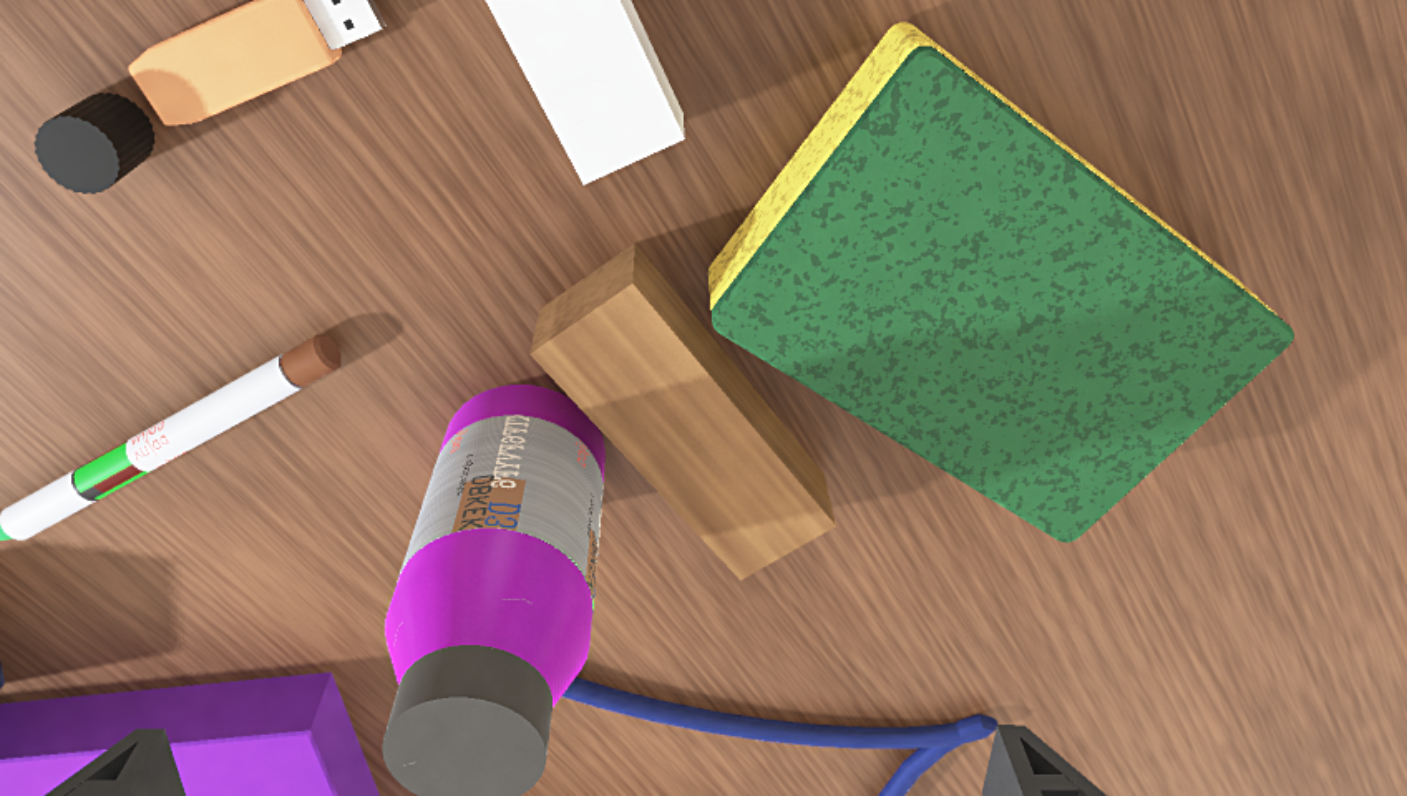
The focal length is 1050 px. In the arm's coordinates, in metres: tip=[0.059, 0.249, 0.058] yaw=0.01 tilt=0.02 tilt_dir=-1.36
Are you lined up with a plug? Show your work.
Plug: at (248, 53)
Going straight down, the gripper lands at: (619, 354)
Offset right in the image ≈ -0.075 m
Offset up in the image ≈ 0.062 m
Image right, in the arm's axes = (cos(yaw), sin(yaw)) = (cos(0.01), sin(0.01)) = (1.000, 0.010)
Image up, in the arm's axes = (-sin(yaw), cos(yaw)) = (-0.010, 1.000)
Move = offset right · image right + offset up · image up = -0.075 · (1.000, 0.010) + 0.062 · (-0.010, 1.000) = (-0.076, 0.061) m
New position = tip + move = (0.059, 0.249) + (-0.076, 0.061) = (-0.017, 0.310) m
Length of the move = √((-0.076)² + 0.061²) = 0.097 m
Lined up (within 0.02 m)? 0.097 ≥ 0.02, so no
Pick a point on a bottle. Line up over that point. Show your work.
Bottle: at (495, 594)
Going straight down, the gripper lands at: (619, 354)
Offset right in the image ≈ -0.022 m
Offset up in the image ≈ -0.025 m
Image right, in the arm's axes = (cos(yaw), sin(yaw)) = (cos(0.01), sin(0.01)) = (1.000, 0.010)
Image up, in the arm's axes = (-sin(yaw), cos(yaw)) = (-0.010, 1.000)
Move = offset right · image right + offset up · image up = -0.022 · (1.000, 0.010) + (-0.025) · (-0.010, 1.000) = (-0.022, -0.025) m
New position = tip + move = (0.059, 0.249) + (-0.022, -0.025) = (0.037, 0.224) m
Length of the move = √((-0.022)² + (-0.025)²) = 0.033 m
Lined up already (within 0.02 m)? 0.033 ≥ 0.02, so no
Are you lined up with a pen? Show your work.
Pen: at (171, 436)
Going straight down, the gripper lands at: (619, 354)
Offset right in the image ≈ -0.111 m
Offset up in the image ≈ -0.032 m
Image right, in the arm's axes = (cos(yaw), sin(yaw)) = (cos(0.01), sin(0.01)) = (1.000, 0.010)
Image up, in the arm's axes = (-sin(yaw), cos(yaw)) = (-0.010, 1.000)
Move = offset right · image right + offset up · image up = -0.111 · (1.000, 0.010) + (-0.032) · (-0.010, 1.000) = (-0.111, -0.033) m
New position = tip + move = (0.059, 0.249) + (-0.111, -0.033) = (-0.052, 0.216) m
Length of the move = √((-0.111)² + (-0.033)²) = 0.116 m
Lined up (within 0.02 m)? 0.116 ≥ 0.02, so no
